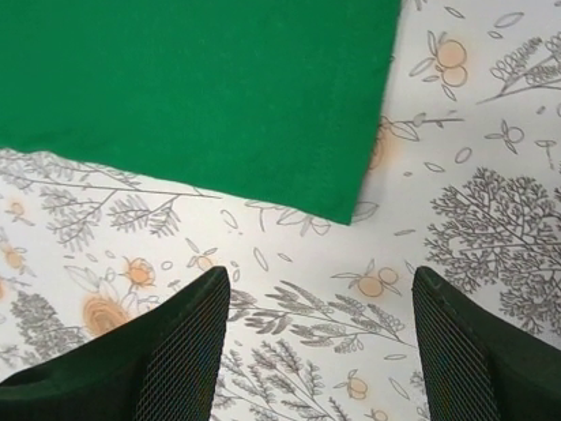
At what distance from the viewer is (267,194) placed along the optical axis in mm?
244

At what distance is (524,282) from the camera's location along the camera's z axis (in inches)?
8.10

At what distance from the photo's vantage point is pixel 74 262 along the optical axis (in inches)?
12.93

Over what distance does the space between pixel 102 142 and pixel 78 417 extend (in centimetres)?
23.1

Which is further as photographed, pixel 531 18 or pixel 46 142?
pixel 46 142

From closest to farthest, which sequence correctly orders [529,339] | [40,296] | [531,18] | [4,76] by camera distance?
[529,339] → [531,18] → [4,76] → [40,296]

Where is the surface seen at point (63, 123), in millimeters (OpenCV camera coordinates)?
(-111, -45, 283)

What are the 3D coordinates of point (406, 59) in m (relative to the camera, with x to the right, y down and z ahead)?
(0.046, -0.056, 0.193)

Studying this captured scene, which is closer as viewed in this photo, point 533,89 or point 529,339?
point 529,339

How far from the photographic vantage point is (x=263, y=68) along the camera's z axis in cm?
21.9

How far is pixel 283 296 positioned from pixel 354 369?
0.05 metres

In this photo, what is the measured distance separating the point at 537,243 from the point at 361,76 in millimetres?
93

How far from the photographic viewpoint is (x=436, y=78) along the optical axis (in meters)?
0.19

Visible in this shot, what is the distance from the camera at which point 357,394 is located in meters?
0.27

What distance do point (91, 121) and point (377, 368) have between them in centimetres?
18.6

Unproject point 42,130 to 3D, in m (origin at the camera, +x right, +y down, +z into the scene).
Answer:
(-0.125, -0.042, 0.292)

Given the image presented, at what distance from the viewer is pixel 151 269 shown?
0.987 ft

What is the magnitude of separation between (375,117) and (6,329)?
321 millimetres

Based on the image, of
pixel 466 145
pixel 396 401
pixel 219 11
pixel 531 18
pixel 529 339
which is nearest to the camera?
pixel 529 339

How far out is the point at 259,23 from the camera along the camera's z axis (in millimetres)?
213

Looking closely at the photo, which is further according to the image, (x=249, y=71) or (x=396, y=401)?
(x=396, y=401)

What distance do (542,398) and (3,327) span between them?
1.345 feet

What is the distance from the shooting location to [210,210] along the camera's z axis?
0.27 meters
